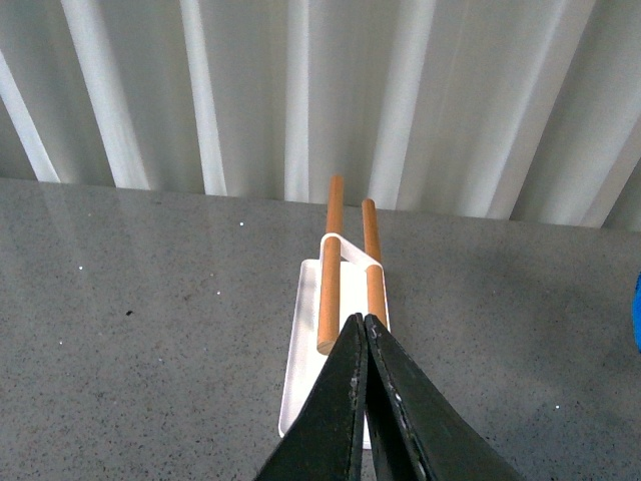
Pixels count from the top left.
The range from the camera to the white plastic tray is 0.40m.
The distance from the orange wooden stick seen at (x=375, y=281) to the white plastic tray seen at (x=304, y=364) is 0.12m.
